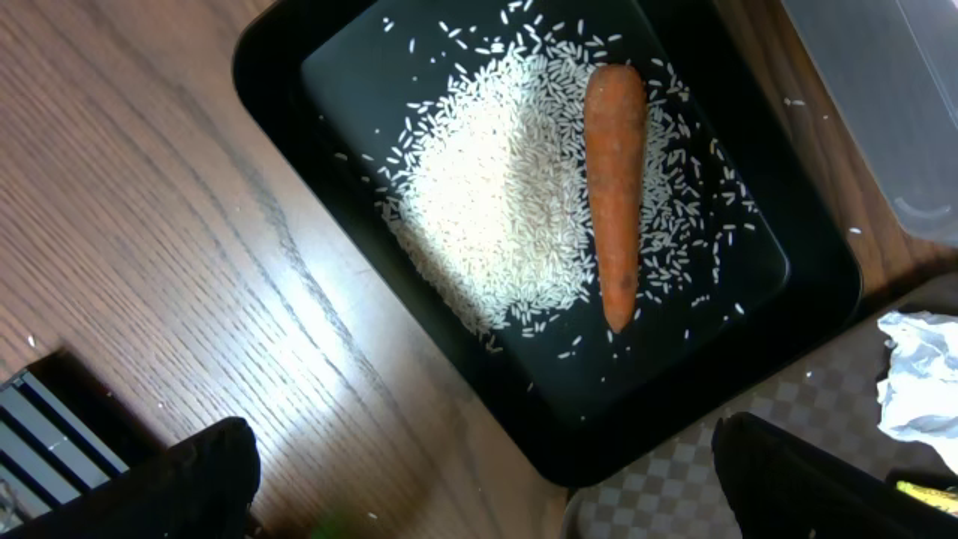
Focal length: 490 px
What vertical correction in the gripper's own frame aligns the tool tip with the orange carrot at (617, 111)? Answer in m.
Move 0.040 metres up.
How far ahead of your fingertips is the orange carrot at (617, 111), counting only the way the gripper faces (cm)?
15.6 centimetres or so.
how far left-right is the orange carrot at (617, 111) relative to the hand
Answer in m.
Around 0.061 metres to the right.
